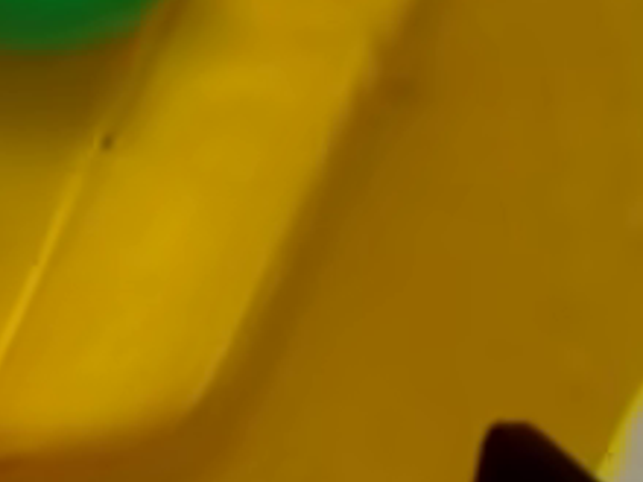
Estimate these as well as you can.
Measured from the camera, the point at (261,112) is 265 mm away.
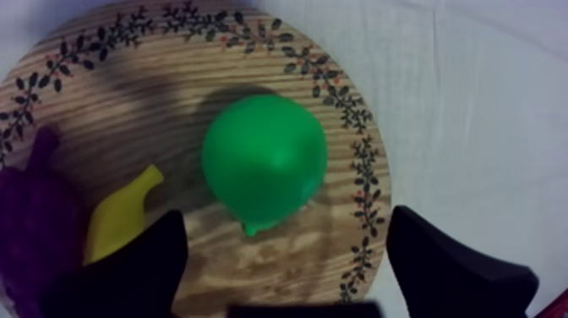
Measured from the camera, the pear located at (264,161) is 169 mm away.
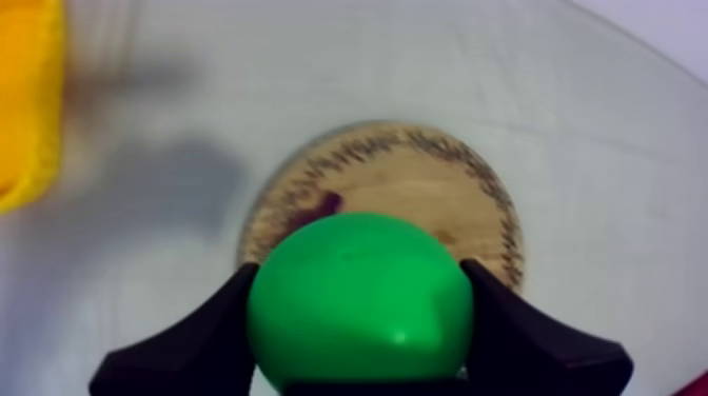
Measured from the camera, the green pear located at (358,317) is 97 mm away.
